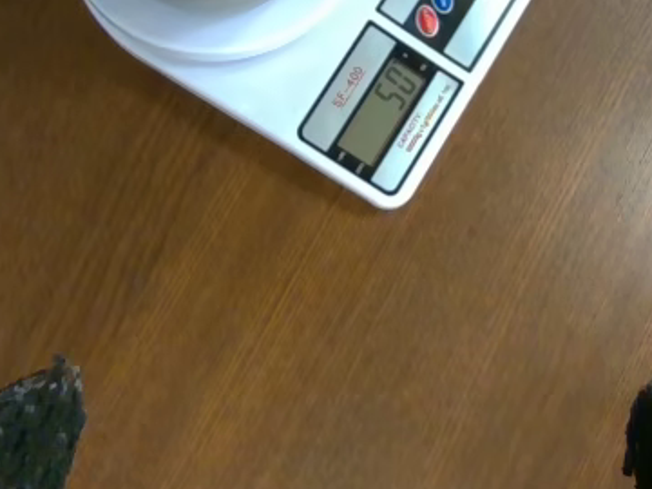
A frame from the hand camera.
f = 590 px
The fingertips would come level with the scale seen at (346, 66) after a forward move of 21 cm.
